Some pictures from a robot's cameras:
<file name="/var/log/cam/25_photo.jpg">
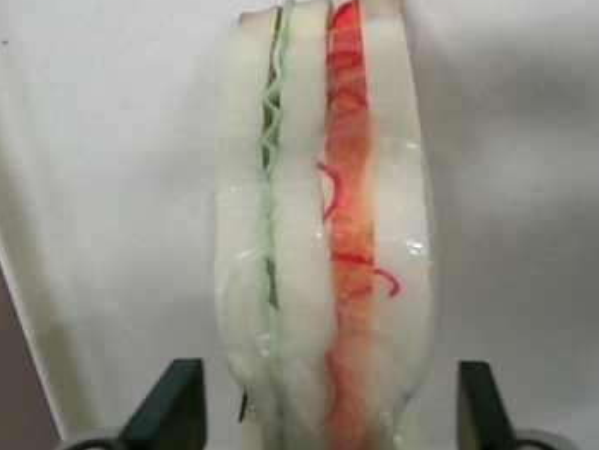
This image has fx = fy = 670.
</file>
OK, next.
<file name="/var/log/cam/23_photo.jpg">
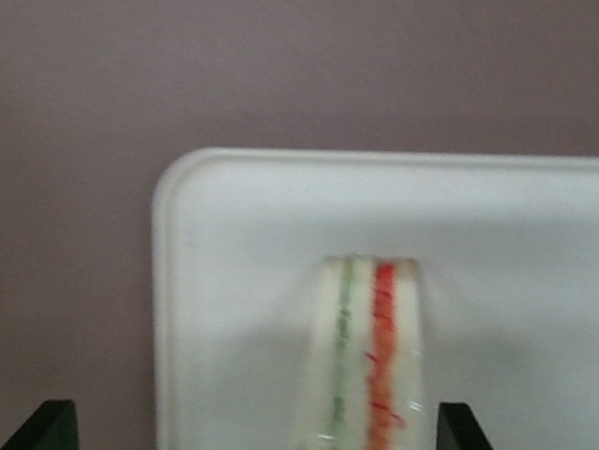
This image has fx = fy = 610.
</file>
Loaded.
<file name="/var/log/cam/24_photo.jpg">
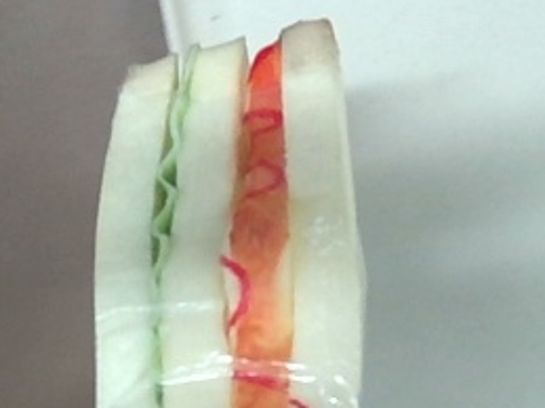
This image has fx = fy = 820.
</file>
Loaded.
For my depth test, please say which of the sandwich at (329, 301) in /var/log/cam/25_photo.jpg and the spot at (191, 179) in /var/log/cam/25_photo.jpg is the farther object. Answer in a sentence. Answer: The spot at (191, 179) in /var/log/cam/25_photo.jpg sits farther back.
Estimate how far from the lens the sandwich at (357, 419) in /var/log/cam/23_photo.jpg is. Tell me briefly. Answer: Depth: 28.8 cm.
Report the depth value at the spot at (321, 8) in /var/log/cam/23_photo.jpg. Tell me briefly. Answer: Somewhere near 30.8 cm.
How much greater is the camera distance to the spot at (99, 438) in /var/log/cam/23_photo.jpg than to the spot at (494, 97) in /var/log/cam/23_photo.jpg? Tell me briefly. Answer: By about 4.6 cm.
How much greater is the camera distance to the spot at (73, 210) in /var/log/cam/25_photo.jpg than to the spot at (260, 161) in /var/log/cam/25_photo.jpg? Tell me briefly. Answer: 6.9 cm behind.
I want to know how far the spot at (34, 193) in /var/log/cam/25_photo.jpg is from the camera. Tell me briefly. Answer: Close to 22.2 cm.
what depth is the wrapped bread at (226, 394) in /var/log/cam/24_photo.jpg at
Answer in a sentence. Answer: It's about 13.1 cm away.
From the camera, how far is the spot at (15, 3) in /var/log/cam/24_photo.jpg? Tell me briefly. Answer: About 29.3 cm.
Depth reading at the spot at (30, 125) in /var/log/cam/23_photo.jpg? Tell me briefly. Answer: Estimated at 32.8 cm.
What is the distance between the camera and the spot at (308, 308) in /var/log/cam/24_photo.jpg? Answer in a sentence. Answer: Its depth is about 13.8 cm.
